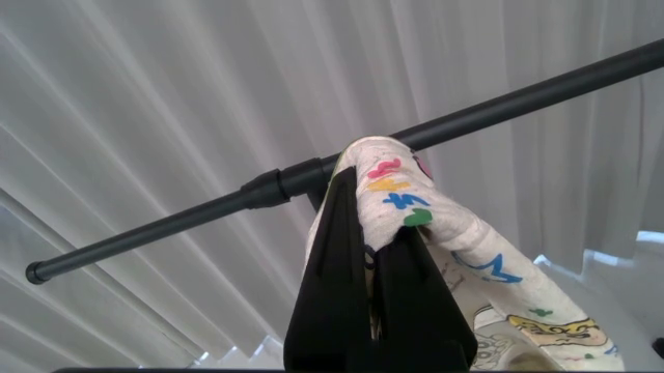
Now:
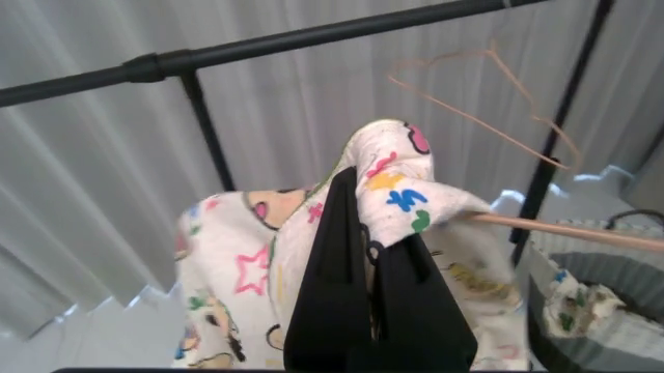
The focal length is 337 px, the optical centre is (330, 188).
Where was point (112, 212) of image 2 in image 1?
[233, 271]
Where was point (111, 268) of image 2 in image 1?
[235, 321]
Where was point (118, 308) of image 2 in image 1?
[244, 358]
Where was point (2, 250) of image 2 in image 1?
[148, 306]
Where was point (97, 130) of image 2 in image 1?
[214, 196]
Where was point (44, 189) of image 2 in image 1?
[174, 253]
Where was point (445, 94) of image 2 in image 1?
[610, 106]
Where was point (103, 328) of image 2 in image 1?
out of view
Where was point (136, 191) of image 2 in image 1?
[253, 248]
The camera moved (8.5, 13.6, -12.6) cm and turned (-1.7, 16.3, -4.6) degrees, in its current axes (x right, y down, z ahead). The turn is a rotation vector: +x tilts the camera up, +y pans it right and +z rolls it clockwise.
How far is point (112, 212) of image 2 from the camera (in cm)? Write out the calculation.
In image 1: (233, 271)
Lens distortion: small
Corrected for the turn = (233, 271) rotated by (1.7, -16.3, 4.6) degrees = (110, 258)
Parallax in y = 258 - 212 = 46 px
Pixels from centre = 258 - 188 = 70 px
Depth = (focal length * move down - pixels from centre * move ahead) / parallax = (337 * 13.6 - 70 * (-12.6)) / 46 = (4583.2 - (-882)) / 46 = 5465.2 / 46 = 118.8 cm
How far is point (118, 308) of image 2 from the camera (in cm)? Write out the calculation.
In image 1: (244, 358)
Lens distortion: small
Corrected for the turn = (244, 358) rotated by (1.7, -16.3, 4.6) degrees = (118, 354)
Parallax in y = 354 - 308 = 46 px
Pixels from centre = 354 - 188 = 166 px
Depth = (focal length * move down - pixels from centre * move ahead) / parallax = (337 * 13.6 - 166 * (-12.6)) / 46 = (4583.2 - (-2091.6)) / 46 = 6674.8 / 46 = 145.1 cm
